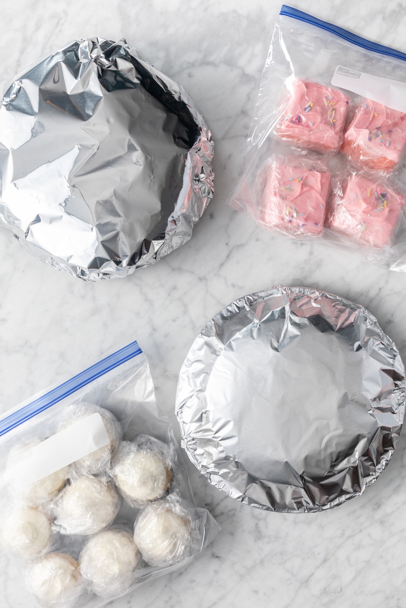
Q1. What's the z-distance of the white label on bag at [60, 450] from the camera? [cm] Digits only.
A1. 56.4

Q2. What's the z-distance of the plastic wrapped cupcake at [164, 533] from the camera? [cm] Digits only.
A2. 56.7

Q3. What's the z-distance of the pink frosted cake square at [294, 196] from the camera? [cm] Digits only.
A3. 59.6

Q4. Do you know how wide the plastic wrapped cupcake at [164, 533] is? [cm] Digits only.
A4. 7.0

